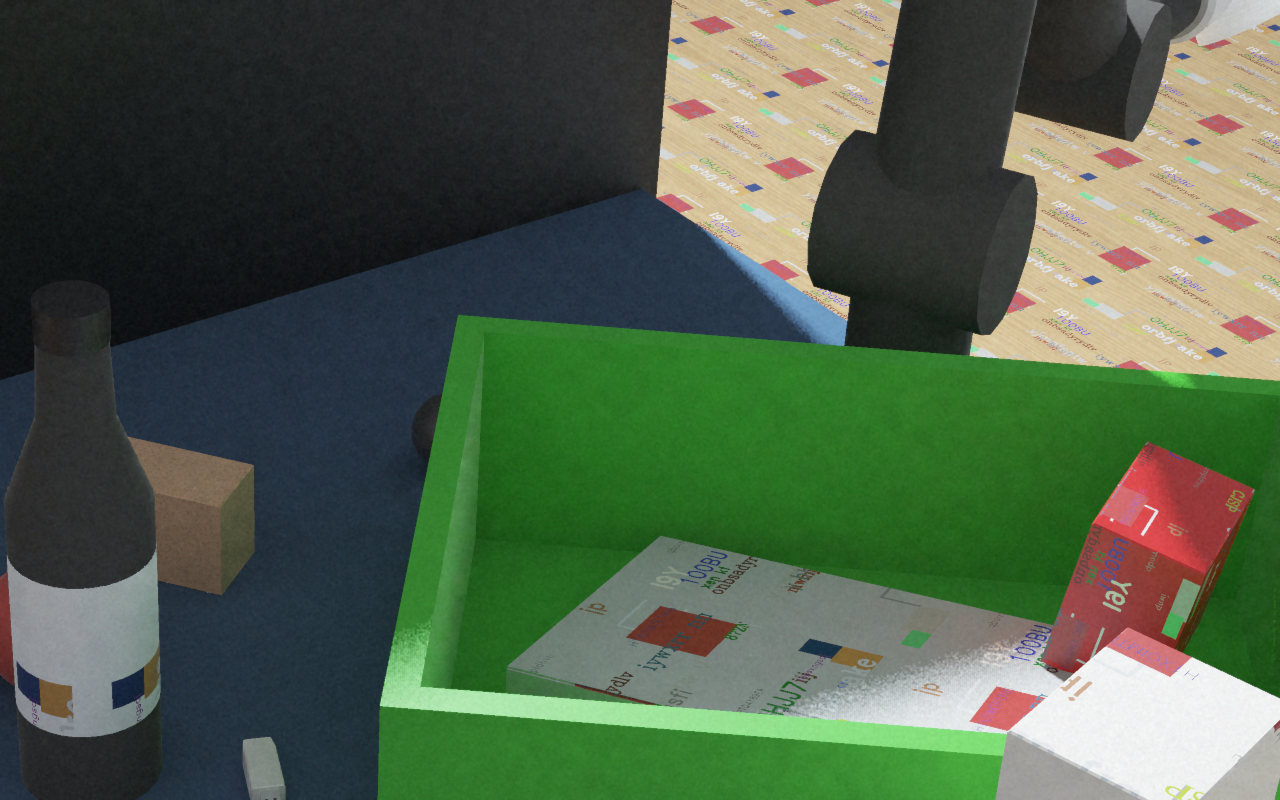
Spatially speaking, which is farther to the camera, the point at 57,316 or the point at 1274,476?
the point at 1274,476

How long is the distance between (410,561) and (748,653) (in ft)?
0.554

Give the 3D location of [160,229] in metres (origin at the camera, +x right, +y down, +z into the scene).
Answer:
(-0.255, -0.091, 1.470)

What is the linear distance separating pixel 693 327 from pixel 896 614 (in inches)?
13.29

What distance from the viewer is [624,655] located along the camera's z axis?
1.199m

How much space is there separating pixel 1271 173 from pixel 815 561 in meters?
2.735

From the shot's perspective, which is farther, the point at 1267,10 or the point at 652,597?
the point at 1267,10

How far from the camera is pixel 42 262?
1432mm

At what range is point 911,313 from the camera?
1.349 metres

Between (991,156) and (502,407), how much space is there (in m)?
0.263

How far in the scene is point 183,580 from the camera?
1300mm

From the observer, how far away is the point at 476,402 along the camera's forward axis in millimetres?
1268

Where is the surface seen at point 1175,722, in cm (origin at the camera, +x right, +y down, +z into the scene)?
(18.2, 11.0, 94.0)

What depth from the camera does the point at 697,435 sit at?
4.305 ft

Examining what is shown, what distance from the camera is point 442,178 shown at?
5.183ft

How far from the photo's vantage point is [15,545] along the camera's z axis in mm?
1103

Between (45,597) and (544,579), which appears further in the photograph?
(544,579)
